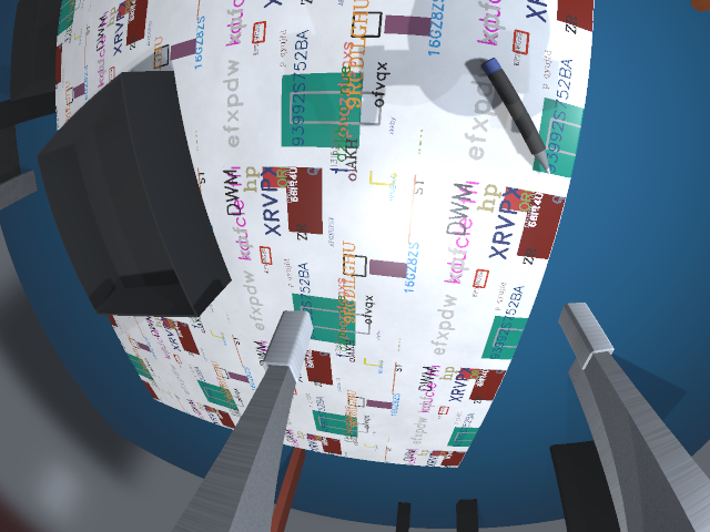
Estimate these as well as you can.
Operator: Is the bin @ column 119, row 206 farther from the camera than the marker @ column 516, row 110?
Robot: yes
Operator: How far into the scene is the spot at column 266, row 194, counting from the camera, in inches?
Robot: 9.4 in
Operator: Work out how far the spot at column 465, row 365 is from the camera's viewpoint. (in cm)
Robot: 28.6 cm
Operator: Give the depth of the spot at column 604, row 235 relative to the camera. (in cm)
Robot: 94.8 cm
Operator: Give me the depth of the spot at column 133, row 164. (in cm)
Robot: 24.9 cm
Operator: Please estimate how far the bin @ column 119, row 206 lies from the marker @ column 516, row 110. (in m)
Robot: 0.388 m
